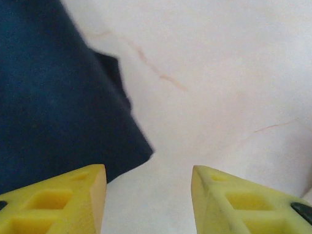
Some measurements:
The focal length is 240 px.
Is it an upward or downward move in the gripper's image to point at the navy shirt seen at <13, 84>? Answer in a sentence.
For the jaws to point directly at the navy shirt seen at <13, 84>, the camera frame direction is up.
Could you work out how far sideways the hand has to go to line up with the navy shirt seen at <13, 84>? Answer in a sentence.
Compared with the fingertips, the navy shirt seen at <13, 84> sits off to the side by 7.5 cm to the left.
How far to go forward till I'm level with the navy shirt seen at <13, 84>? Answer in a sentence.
Along the tool axis, the navy shirt seen at <13, 84> sits beyond the tool tip by 5.0 cm.
